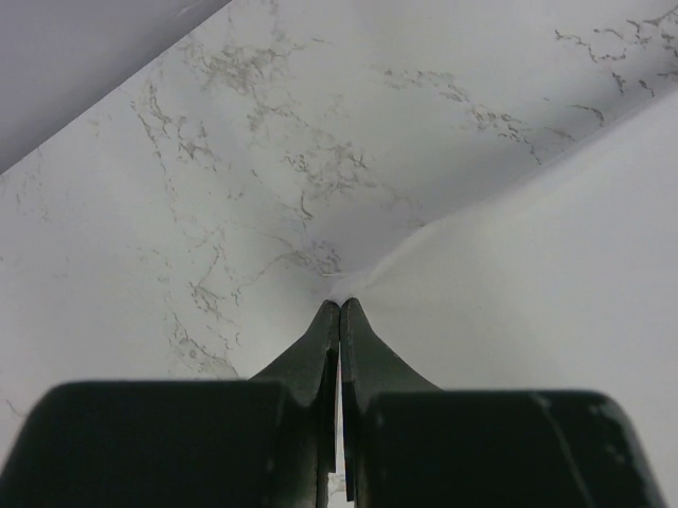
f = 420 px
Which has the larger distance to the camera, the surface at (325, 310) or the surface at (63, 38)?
the surface at (63, 38)
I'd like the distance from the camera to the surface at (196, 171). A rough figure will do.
21 cm
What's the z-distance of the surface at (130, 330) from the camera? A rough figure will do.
23 cm
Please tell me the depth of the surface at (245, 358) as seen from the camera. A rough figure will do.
22 cm
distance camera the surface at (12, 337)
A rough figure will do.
24 cm
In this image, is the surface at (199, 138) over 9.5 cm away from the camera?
yes
